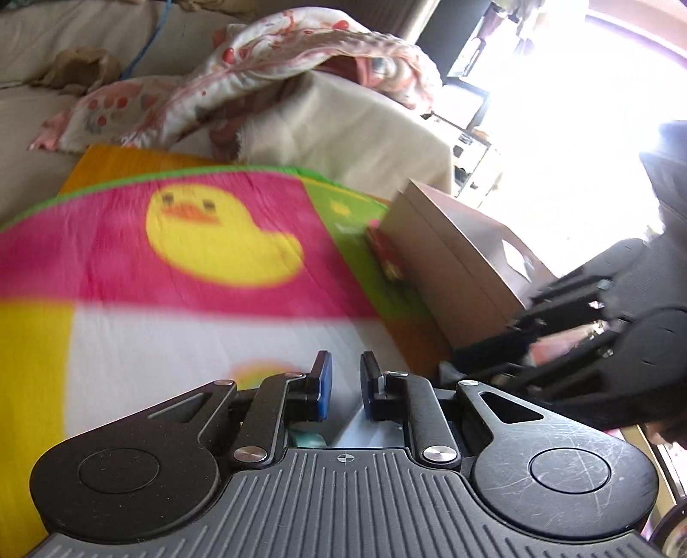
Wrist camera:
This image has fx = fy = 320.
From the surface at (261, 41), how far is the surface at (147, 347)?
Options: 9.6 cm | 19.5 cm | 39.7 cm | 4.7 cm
39.7 cm

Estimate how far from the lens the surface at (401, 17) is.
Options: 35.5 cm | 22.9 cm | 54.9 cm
54.9 cm

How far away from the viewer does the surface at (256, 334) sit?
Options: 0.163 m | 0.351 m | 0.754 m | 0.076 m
0.163 m

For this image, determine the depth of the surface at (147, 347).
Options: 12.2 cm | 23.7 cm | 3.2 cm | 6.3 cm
12.2 cm

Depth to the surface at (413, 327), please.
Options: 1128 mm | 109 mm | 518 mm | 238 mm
238 mm

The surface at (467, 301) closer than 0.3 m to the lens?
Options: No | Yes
Yes

